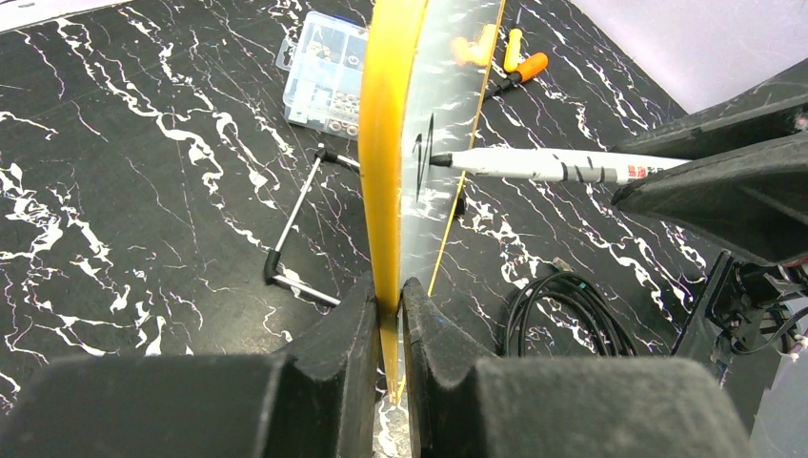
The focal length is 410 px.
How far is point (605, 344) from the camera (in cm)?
45.7
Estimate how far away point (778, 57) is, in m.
0.624
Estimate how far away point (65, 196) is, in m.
0.343
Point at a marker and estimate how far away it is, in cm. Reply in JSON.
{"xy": [545, 164], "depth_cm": 12.4}
